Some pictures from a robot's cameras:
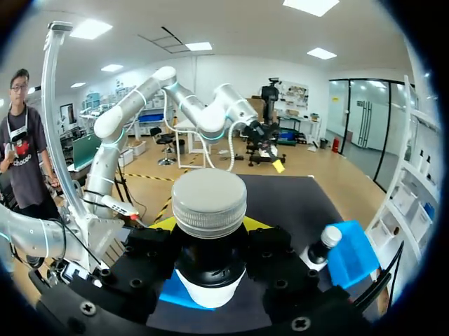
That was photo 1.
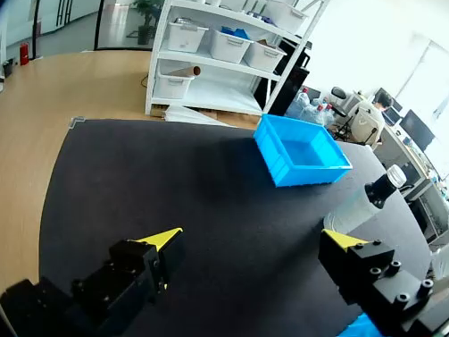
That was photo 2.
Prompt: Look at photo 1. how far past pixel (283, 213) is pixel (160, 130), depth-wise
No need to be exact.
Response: 211 cm

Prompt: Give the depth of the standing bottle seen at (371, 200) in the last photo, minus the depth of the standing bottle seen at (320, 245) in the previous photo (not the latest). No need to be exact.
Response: 6 cm

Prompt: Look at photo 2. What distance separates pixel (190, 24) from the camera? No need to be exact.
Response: 103 cm

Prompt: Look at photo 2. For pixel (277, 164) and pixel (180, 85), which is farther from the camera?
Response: Pixel (180, 85)

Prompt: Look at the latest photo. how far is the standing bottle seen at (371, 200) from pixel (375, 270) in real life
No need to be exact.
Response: 30 cm

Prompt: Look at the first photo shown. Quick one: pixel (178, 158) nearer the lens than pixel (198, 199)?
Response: No

